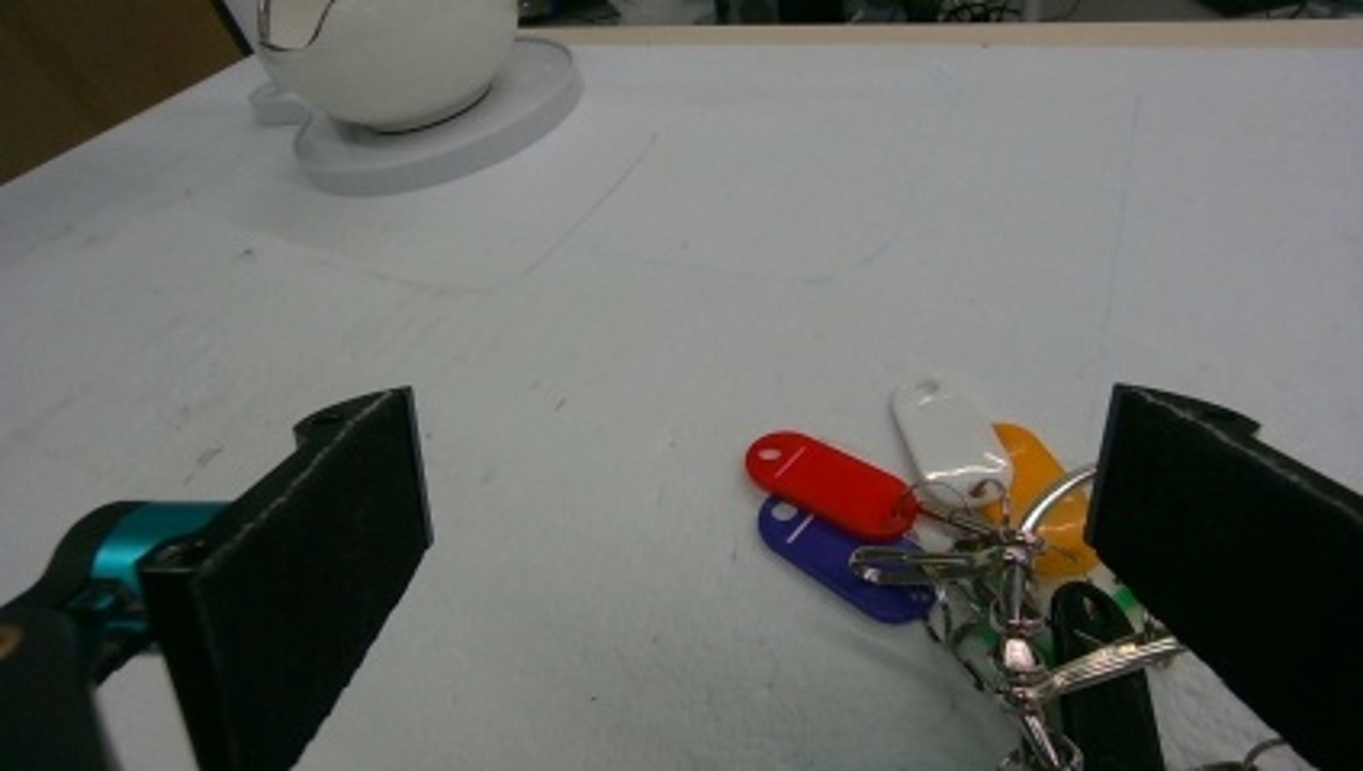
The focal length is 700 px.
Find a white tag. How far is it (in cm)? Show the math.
Pixel: (962, 467)
Edges: (912, 453), (992, 429)
Size in pixels = sqrt((992 - 912)^2 + (453 - 429)^2) = 84 px
Real size: about 2.2 cm
Depth = focal length * real size / size in pixels = 700 * 2.2 / 84 = 18.3 cm
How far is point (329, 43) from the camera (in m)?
0.317
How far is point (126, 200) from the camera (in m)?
0.421
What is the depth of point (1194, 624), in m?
0.077
